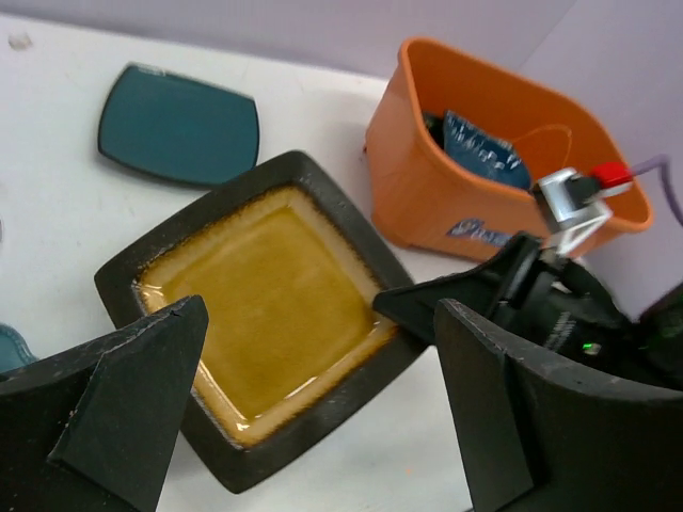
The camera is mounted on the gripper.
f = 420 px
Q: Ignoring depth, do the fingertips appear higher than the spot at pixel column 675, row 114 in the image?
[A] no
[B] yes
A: A
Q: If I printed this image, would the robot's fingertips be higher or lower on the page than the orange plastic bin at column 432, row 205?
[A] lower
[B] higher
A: A
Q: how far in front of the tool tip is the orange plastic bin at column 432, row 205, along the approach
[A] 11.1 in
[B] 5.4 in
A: A
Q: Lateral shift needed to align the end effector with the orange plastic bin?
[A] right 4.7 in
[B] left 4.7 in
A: A
